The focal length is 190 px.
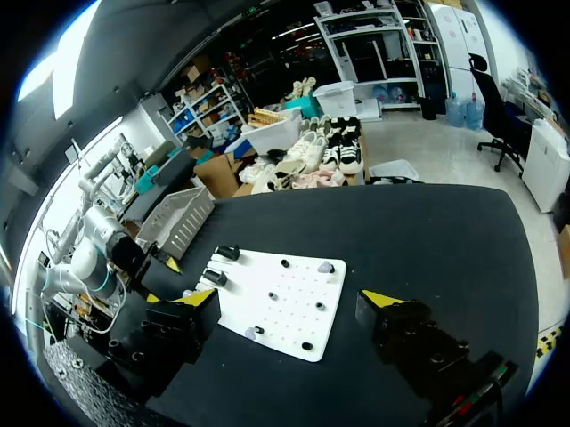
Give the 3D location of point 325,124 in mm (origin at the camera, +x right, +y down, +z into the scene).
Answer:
(241, -658, 1103)

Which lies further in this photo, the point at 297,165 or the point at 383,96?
the point at 383,96

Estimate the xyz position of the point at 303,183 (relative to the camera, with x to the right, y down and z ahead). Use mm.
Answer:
(60, -166, 770)

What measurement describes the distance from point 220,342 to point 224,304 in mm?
73

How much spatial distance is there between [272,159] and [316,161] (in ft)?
0.918

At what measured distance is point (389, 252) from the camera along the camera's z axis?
0.262 metres

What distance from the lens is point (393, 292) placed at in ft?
0.724

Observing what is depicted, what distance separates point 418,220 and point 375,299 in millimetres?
265

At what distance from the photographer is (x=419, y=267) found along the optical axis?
224mm

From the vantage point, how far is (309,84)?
4.123 ft

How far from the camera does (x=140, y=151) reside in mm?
3316

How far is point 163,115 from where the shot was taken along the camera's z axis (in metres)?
3.626

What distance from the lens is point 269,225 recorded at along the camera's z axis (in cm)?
41.6

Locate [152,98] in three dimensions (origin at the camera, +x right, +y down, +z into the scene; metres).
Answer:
(-3.742, -3.447, 3.258)

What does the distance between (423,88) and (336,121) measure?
215.2 centimetres

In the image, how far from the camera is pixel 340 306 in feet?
0.791

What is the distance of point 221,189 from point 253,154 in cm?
61.1

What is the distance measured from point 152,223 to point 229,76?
3.258 m

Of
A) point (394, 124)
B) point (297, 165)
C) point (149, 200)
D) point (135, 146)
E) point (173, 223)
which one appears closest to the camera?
point (173, 223)

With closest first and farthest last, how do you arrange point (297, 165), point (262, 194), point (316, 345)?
point (316, 345)
point (262, 194)
point (297, 165)

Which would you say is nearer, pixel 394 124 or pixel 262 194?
pixel 262 194

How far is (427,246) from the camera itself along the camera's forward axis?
23.6 centimetres
